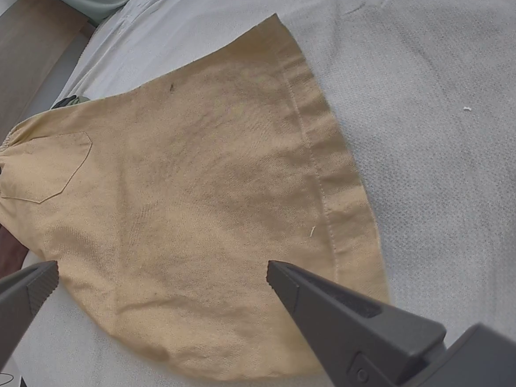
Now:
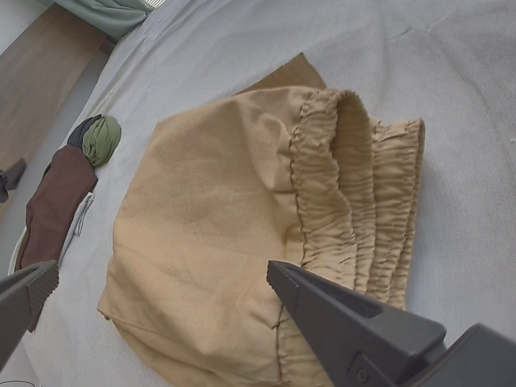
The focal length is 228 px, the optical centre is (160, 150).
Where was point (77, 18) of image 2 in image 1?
[58, 1]
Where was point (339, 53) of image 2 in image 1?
[292, 28]
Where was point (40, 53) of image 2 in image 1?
[20, 35]
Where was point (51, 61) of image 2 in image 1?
[31, 44]
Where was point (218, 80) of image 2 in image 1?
[182, 58]
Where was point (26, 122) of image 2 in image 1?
[4, 104]
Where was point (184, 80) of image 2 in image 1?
[153, 59]
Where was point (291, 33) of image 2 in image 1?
[252, 12]
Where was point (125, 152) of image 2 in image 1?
hidden
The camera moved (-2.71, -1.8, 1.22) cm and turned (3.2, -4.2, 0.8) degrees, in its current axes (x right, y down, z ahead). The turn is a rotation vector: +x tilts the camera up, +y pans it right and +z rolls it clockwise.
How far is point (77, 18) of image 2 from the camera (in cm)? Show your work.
Match in image 1: (58, 1)
Lens distortion: too large to triangulate
Depth ≈ 121.9 cm
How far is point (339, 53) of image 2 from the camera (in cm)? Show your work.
Match in image 1: (292, 28)
Lens distortion: too large to triangulate
Depth ≈ 16.5 cm
